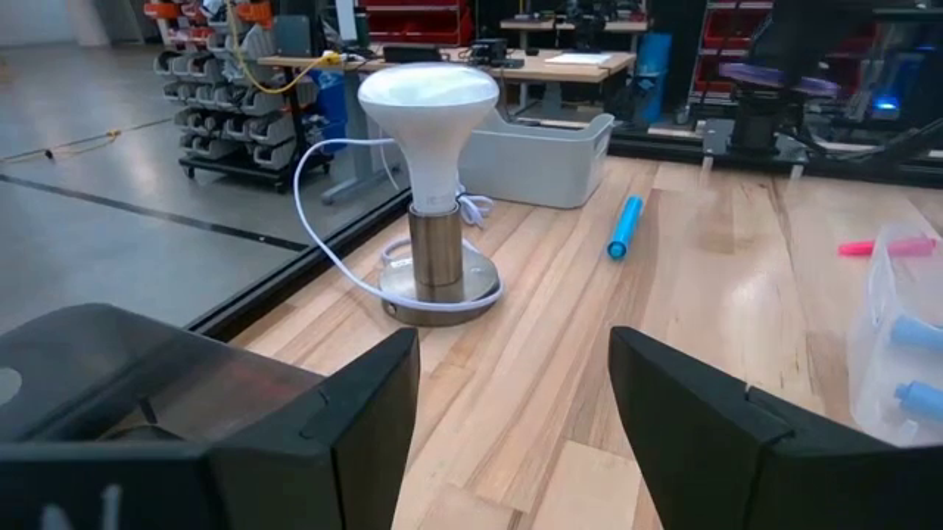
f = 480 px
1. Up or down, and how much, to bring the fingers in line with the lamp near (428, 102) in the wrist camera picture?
5.2 cm up
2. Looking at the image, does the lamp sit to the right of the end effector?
No
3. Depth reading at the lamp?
29.2 cm
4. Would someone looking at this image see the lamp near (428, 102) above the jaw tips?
Yes
